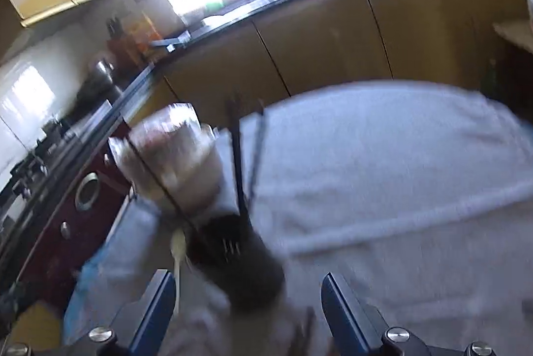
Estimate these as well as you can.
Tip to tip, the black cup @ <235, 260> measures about 12.0 cm.
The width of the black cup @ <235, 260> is 6.8 cm.
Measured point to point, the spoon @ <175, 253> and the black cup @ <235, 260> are 21.9 cm apart.
